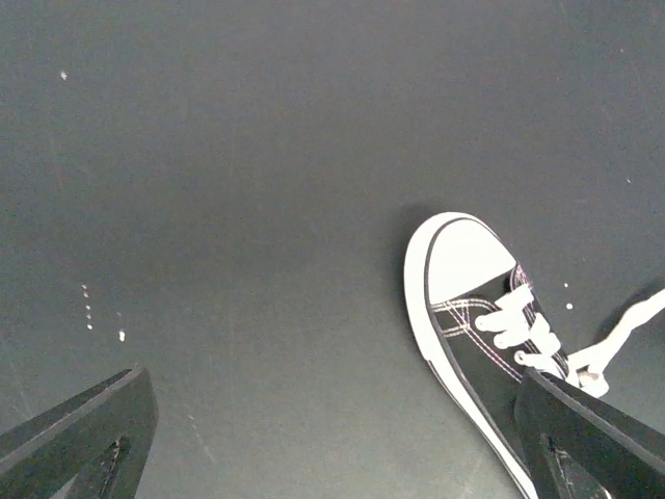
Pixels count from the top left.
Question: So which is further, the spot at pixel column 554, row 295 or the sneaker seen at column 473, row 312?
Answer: spot at pixel column 554, row 295

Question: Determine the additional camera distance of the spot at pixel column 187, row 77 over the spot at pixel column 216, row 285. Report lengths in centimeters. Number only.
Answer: 4.4

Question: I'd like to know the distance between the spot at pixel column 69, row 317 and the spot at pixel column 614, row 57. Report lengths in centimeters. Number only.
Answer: 55.5

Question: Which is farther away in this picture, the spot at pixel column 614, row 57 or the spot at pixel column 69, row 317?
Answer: spot at pixel column 614, row 57

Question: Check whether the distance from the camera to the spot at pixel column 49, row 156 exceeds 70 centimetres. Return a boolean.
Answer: False

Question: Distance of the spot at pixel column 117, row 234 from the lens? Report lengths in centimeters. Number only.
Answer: 27.8

